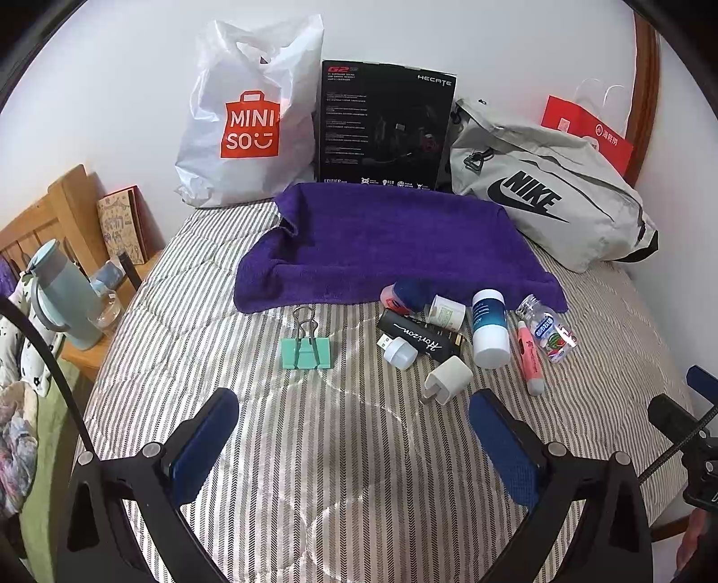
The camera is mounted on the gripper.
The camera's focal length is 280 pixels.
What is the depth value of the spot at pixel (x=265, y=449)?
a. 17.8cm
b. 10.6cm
a. 17.8cm
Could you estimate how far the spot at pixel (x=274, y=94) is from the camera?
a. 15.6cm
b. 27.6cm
b. 27.6cm
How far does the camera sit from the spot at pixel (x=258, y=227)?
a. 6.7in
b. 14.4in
b. 14.4in
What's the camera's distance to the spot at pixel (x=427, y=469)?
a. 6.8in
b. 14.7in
a. 6.8in
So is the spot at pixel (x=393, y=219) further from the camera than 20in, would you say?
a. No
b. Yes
a. No
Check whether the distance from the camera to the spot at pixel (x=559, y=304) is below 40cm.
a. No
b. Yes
b. Yes
